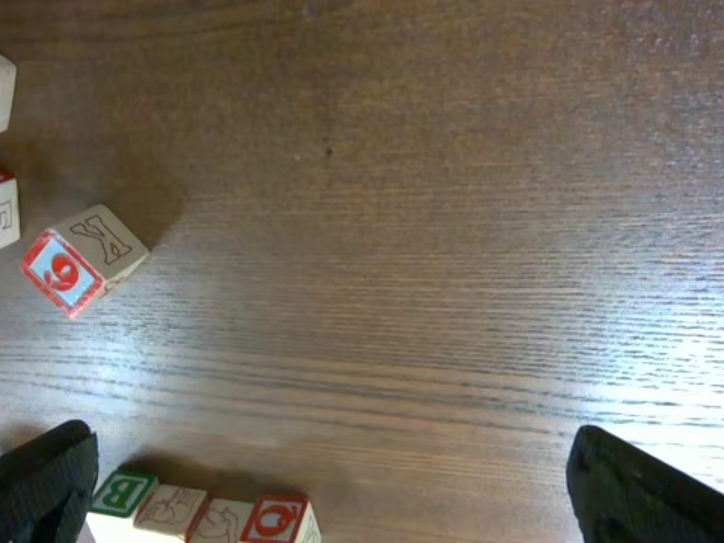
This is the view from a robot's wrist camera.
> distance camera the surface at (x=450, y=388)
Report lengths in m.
0.208 m.
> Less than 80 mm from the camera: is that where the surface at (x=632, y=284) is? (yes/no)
No.
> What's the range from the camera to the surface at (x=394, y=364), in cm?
20.8 cm.
